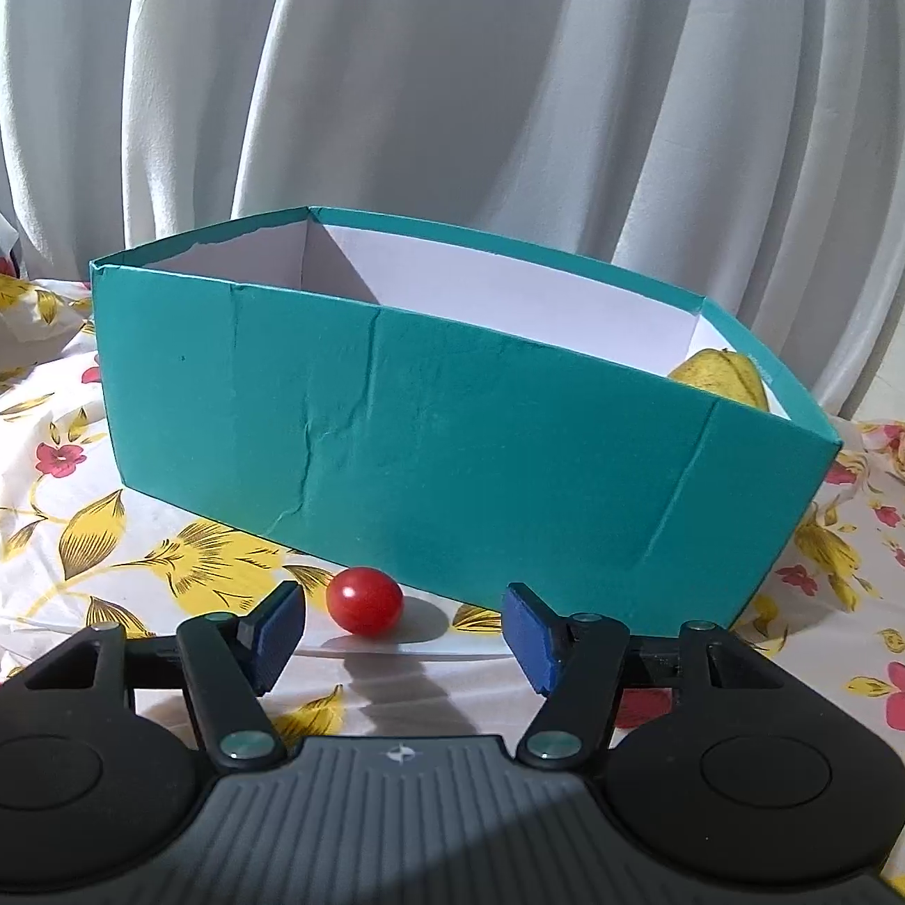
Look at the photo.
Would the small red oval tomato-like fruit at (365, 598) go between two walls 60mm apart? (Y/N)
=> Y
